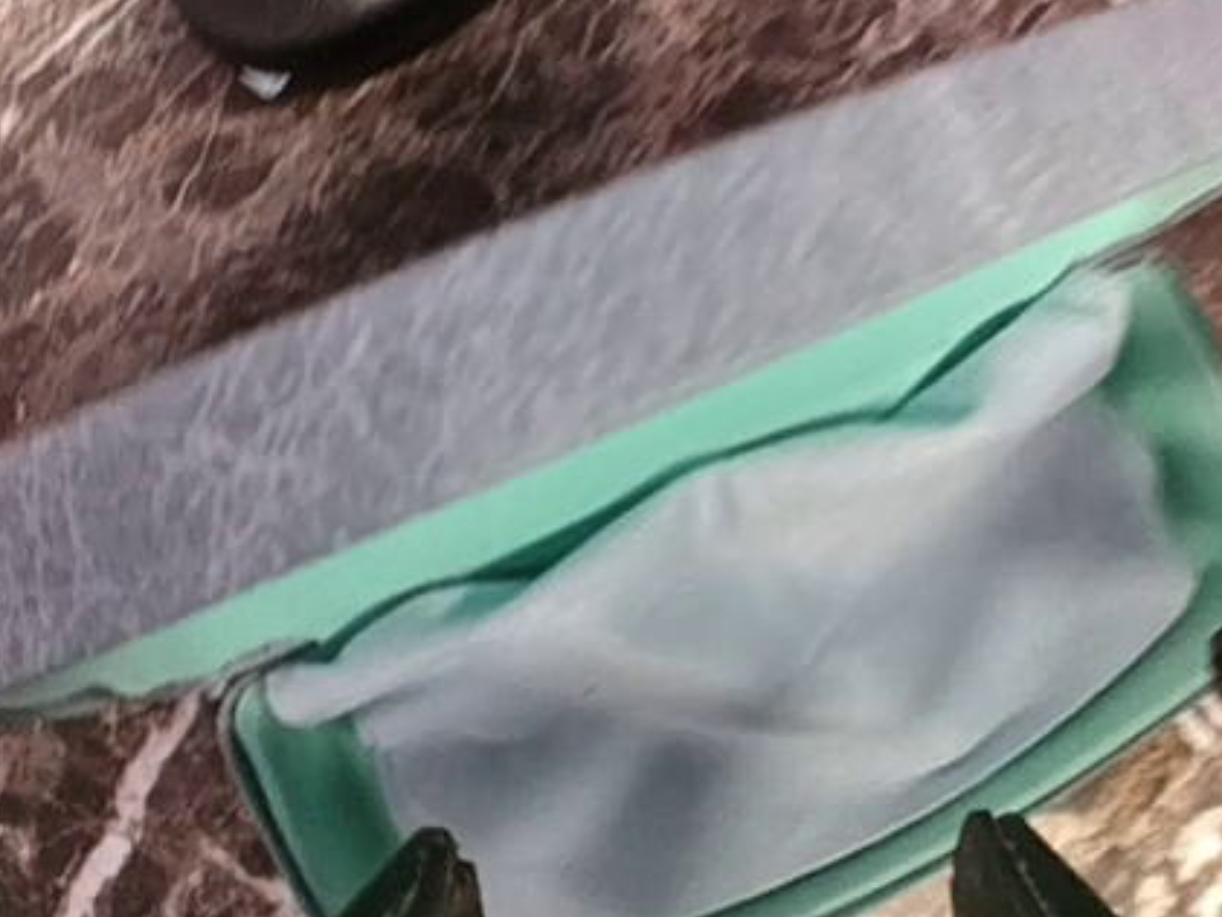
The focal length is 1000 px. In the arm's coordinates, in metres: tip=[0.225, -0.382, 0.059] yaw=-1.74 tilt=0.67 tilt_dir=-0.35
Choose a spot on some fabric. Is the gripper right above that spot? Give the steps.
Fabric: pixel (854, 613)
Where the gripper would land: (677, 787)
Offset right in the picture ≈ 0.024 m
Offset up in the picture ≈ 0.025 m
Picture right, in the arm's axes = (cos(yaw), sin(yaw)) = (cos(-1.74), sin(-1.74)) = (-0.168, -0.986)
Picture up, in the arm's axes = (-sin(yaw), cos(yaw)) = (0.986, -0.168)
Move = offset right × picture right + offset up × picture up = 0.024 × (-0.168, -0.986) + 0.025 × (0.986, -0.168) = (0.021, -0.028) m
Goal = tip + move = (0.225, -0.382) + (0.021, -0.028) = (0.246, -0.410) m
Length of the move = √(0.021² + (-0.028)²) = 0.035 m
Lined up (within 0.02 m)? 0.035 ≥ 0.02, so no
